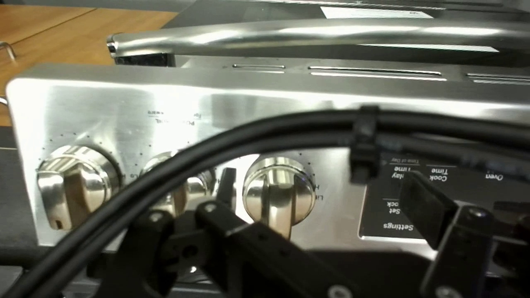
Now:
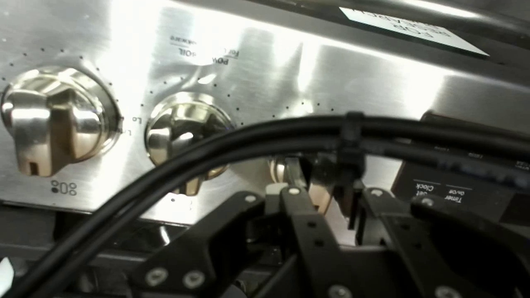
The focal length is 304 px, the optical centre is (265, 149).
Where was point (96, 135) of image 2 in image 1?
[102, 192]
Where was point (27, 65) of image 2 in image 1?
[53, 147]
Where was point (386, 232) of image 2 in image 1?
on the gripper
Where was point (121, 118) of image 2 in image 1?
[123, 176]
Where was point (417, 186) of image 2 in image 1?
[387, 205]
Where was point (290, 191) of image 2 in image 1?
moved
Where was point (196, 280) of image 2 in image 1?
on the gripper
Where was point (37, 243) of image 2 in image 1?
[73, 281]
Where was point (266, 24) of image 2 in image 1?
[217, 90]
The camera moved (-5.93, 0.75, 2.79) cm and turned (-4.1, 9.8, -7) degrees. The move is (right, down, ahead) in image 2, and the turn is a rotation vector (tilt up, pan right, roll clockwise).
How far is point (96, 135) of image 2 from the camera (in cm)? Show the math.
Match in image 1: (102, 192)
Lens distortion: small
Corrected for the turn = (102, 192) rotated by (4.1, -9.8, 7) degrees = (25, 148)
Disparity in x = 25 - 96 = -71 px
Pixels from centre = 25 - 265 = -240 px
Depth = (focal length · move right - pixels from centre · move ahead) / disparity = (304 · (-5.93) - (-240) · 2.79) / (-71) = (-1802.72 - (-669.6)) / (-71) = -1133.12 / (-71) = 16.0 cm
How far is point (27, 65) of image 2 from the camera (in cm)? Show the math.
Match in image 1: (53, 147)
Lens distortion: small
Corrected for the turn = (53, 147) rotated by (4.1, -9.8, 7) degrees = (-34, 90)
Disparity in x = -34 - 27 = -61 px
Pixels from centre = -34 - 265 = -299 px
Depth = (focal length · move right - pixels from centre · move ahead) / disparity = (304 · (-5.93) - (-299) · 2.79) / (-61) = (-1802.72 - (-834.21)) / (-61) = -968.51 / (-61) = 15.9 cm
